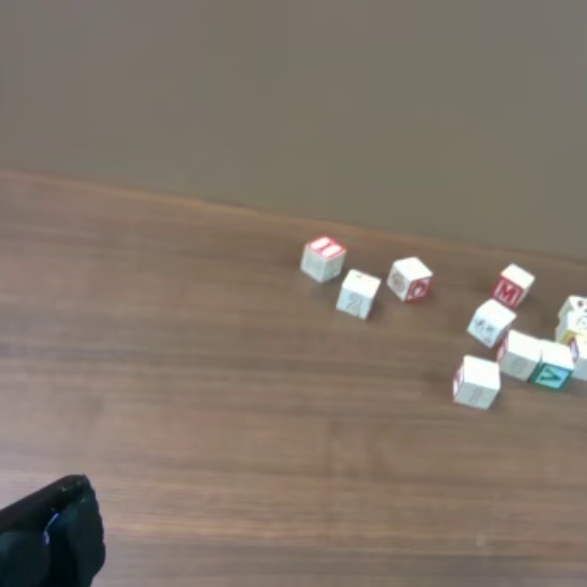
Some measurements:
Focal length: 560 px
**How much reach is still needed along the approach axis to get level with the pale wooden cube located at 475,393? Roughly is fine.**
31 cm

**State the lateral offset of the pale wooden cube located at 475,393 with respect to the gripper tips. Roughly is fine.**
Right: 9 cm

